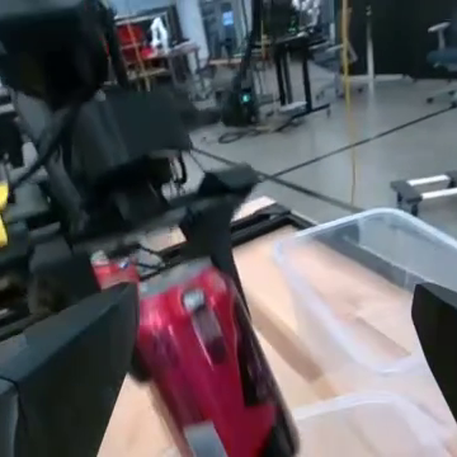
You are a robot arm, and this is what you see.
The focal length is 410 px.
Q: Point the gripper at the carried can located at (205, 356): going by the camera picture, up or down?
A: Down.
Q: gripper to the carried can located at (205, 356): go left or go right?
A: Left.
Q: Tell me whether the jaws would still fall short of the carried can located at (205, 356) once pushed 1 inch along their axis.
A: Yes.
